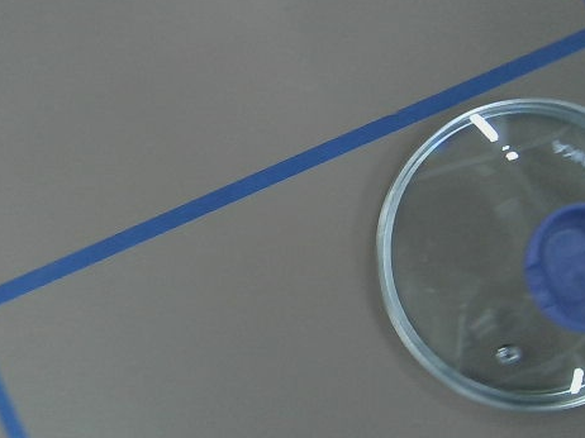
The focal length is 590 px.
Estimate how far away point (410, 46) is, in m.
0.35
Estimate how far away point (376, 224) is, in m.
0.35
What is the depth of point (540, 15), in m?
0.35
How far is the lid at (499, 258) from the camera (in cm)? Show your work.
Actual size ≈ 17.8 cm
Edges: (499, 103), (499, 405)
Size in pixels = 405 - 103 = 302 px
Depth = focal length · actual size / size in pixels = 590 · 17.8 / 302 = 34.8 cm
